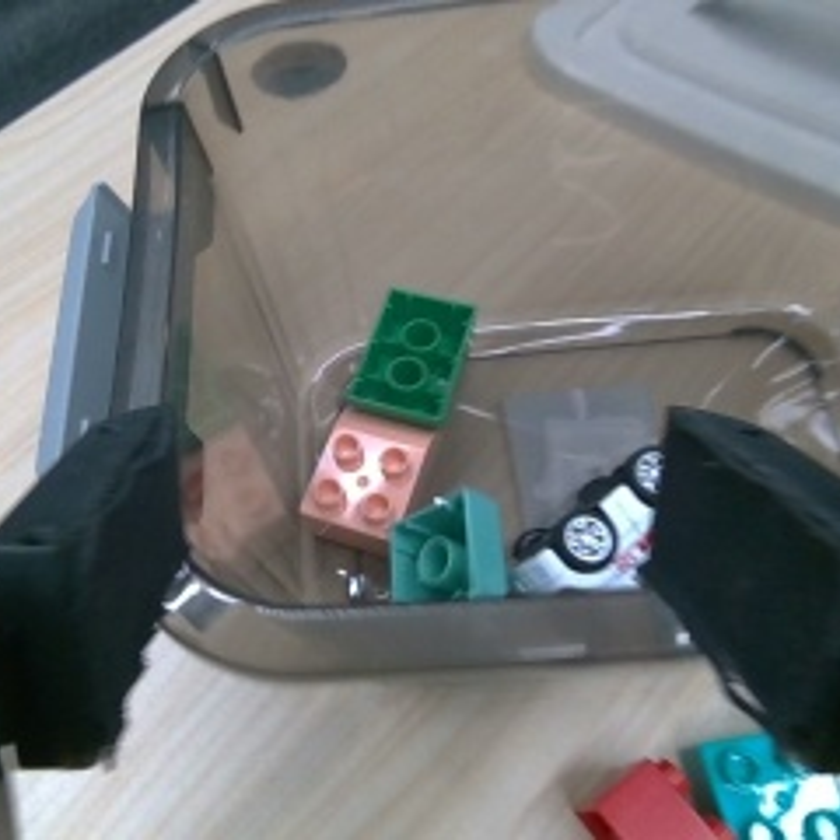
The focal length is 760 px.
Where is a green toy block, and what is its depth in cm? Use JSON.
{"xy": [400, 386], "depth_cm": 25.0}
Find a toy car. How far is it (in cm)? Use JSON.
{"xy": [582, 554], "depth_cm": 20.0}
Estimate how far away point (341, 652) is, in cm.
11.3
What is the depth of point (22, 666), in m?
0.070
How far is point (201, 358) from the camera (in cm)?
16.7
